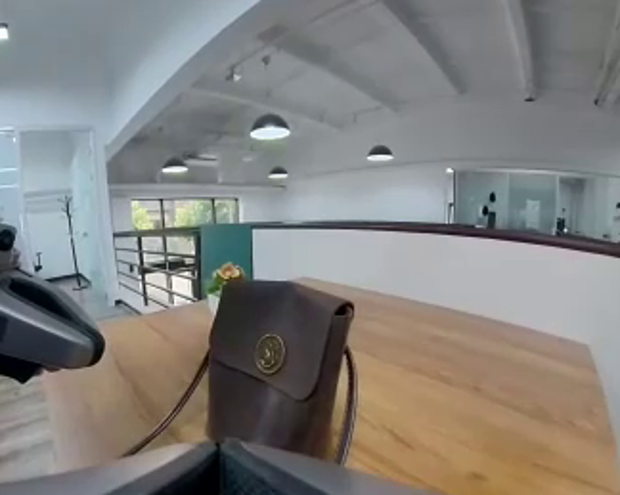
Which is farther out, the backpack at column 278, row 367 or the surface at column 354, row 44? surface at column 354, row 44
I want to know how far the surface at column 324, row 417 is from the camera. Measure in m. 0.25
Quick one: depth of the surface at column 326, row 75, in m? 4.64
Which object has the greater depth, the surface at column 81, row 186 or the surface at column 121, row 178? surface at column 121, row 178
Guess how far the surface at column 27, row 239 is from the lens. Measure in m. 2.39
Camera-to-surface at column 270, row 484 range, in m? 0.07
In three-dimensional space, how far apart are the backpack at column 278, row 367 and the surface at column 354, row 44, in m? 4.93
